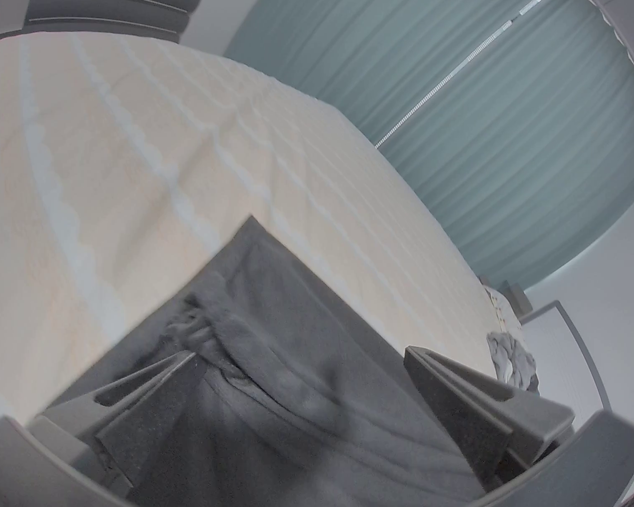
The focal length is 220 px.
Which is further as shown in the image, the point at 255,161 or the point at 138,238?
the point at 255,161

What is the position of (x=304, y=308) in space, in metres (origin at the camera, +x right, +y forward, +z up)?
(-0.007, 0.132, -0.034)

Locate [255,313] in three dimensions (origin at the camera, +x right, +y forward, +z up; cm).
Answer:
(-3.1, 10.7, -3.1)

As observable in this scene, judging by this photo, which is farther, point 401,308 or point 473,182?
point 473,182

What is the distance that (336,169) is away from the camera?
1.273 feet

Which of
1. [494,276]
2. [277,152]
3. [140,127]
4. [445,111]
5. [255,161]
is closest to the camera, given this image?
[140,127]

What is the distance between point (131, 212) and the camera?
3.88 inches

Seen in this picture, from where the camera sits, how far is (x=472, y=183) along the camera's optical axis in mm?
1289

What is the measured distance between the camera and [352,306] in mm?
199

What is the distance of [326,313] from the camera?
14.3 cm

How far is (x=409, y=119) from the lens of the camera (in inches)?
49.78

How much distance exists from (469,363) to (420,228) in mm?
411

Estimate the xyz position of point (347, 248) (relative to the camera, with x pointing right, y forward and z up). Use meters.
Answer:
(0.035, 0.250, 0.006)

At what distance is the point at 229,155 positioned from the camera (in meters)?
0.188

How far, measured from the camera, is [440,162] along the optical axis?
4.319 ft

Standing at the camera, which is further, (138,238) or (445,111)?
(445,111)

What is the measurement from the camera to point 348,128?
0.919 metres

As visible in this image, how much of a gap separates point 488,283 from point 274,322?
2.049 metres

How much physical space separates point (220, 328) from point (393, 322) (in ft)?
0.650

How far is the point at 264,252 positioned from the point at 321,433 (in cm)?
10.9

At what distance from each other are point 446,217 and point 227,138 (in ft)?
5.445

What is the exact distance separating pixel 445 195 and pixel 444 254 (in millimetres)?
928

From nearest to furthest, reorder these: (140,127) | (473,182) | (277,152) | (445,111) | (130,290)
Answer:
(130,290) < (140,127) < (277,152) < (445,111) < (473,182)
